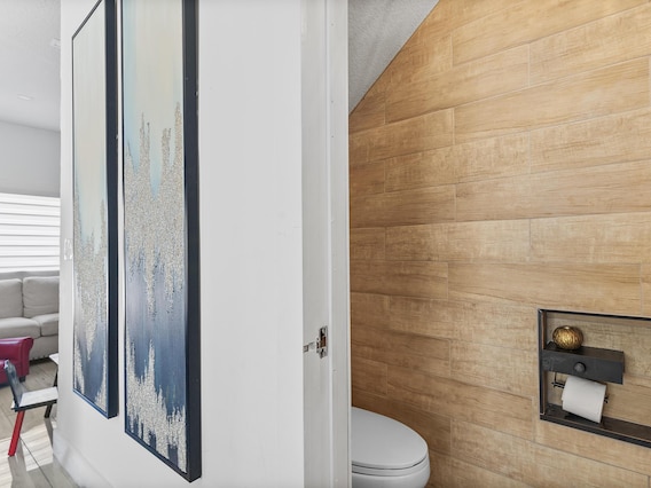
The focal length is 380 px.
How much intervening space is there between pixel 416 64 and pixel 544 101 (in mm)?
627

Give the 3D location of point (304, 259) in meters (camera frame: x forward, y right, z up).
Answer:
(0.75, -0.04, -0.03)

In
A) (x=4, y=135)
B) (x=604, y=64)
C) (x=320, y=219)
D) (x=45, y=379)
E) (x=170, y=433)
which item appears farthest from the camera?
(x=4, y=135)

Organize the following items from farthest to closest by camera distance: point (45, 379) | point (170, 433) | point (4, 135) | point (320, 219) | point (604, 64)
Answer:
point (4, 135) > point (45, 379) > point (604, 64) > point (170, 433) > point (320, 219)

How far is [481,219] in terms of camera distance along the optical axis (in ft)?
5.26

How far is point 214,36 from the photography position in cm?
98

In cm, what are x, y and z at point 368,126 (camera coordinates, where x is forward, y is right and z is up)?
(203, 23, 62)

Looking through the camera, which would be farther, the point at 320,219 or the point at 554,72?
the point at 554,72

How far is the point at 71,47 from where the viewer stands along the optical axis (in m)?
1.87

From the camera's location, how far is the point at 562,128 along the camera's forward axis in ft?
4.63

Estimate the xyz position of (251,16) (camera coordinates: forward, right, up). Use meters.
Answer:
(0.87, -0.17, 0.51)

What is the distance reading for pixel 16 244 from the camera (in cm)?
440

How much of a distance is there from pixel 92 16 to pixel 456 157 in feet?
5.44

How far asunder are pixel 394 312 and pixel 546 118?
1068 millimetres

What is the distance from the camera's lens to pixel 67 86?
1.92 meters

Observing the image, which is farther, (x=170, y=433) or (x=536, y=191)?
(x=536, y=191)

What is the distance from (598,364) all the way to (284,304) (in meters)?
1.21

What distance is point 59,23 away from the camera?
2433 mm

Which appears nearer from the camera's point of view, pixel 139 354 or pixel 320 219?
pixel 320 219

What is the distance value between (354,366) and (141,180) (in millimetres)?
1404

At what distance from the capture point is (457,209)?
1.68m

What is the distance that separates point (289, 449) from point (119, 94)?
1.36 metres

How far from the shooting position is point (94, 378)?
5.07ft
